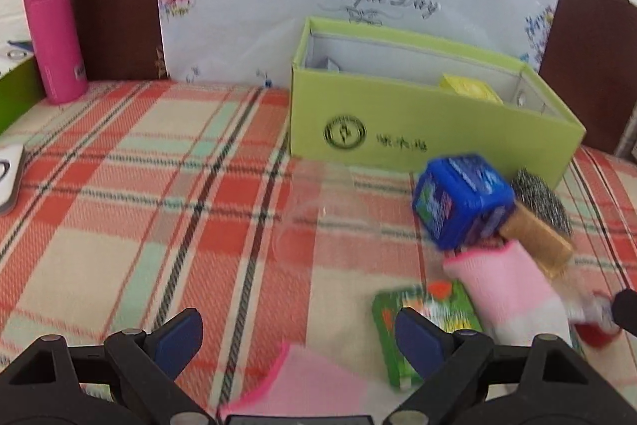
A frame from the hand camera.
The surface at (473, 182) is 2.2in above the table.
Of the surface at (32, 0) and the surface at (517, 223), the surface at (517, 223) is lower.
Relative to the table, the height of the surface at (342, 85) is 3.2in.
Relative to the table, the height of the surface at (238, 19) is 3.2in.
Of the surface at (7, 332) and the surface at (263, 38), the surface at (7, 332) is lower.
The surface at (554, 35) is 5.6in above the table.
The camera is 8.2in above the table.
